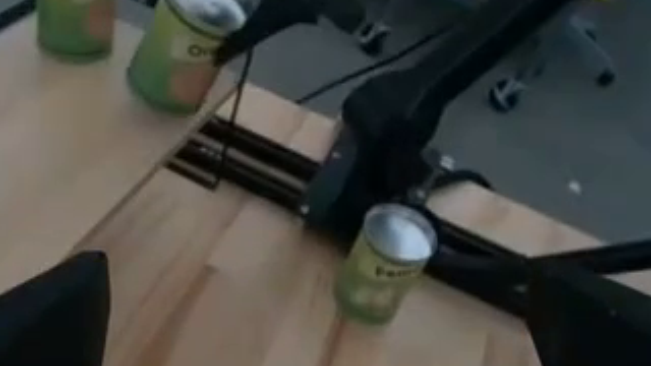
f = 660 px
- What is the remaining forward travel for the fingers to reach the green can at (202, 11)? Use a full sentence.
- The remaining forward travel before the fingers are even with the green can at (202, 11) is 39.0 cm.
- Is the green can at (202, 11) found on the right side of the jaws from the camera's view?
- no
